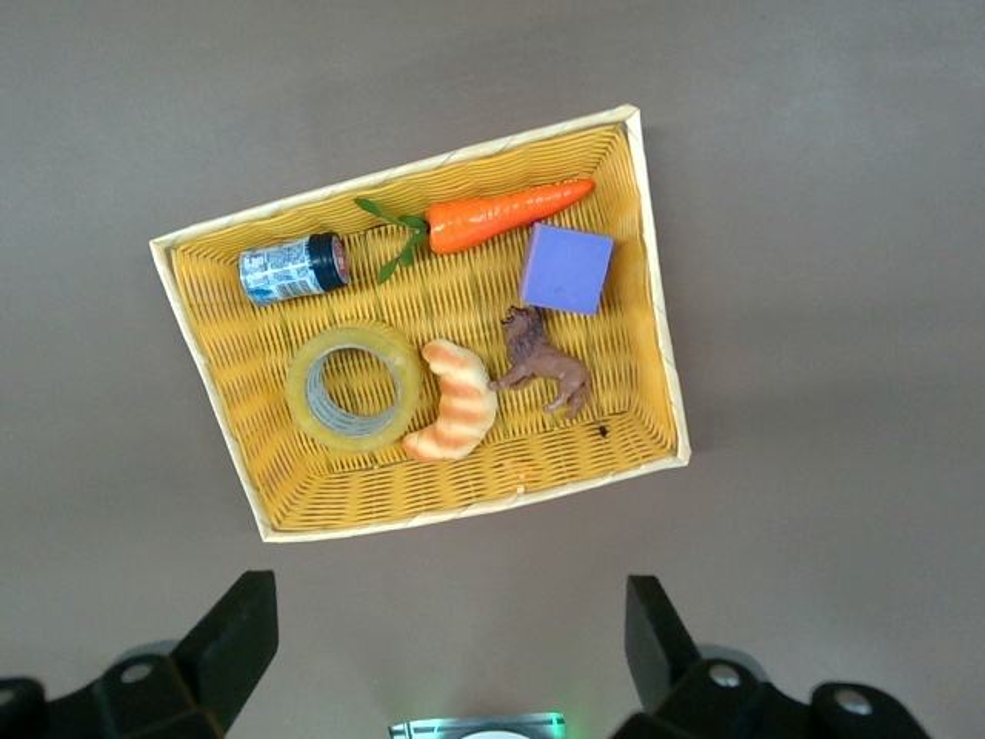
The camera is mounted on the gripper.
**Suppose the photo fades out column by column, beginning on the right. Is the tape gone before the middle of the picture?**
no

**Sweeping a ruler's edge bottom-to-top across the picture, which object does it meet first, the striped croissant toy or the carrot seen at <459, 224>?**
the striped croissant toy

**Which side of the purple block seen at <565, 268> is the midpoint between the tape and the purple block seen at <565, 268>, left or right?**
left

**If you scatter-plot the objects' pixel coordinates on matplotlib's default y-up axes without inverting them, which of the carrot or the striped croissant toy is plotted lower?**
the carrot

